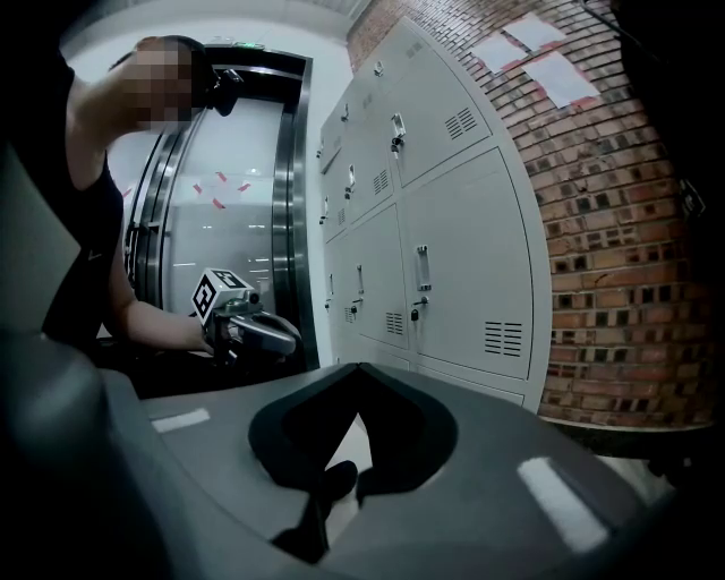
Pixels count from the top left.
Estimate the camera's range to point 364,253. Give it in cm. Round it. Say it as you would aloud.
Sixty-two centimetres
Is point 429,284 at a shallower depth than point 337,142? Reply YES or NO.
YES
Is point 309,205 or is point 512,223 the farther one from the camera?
Point 309,205
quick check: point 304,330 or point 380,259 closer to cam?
Point 380,259
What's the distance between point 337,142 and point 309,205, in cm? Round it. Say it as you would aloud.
Forty centimetres
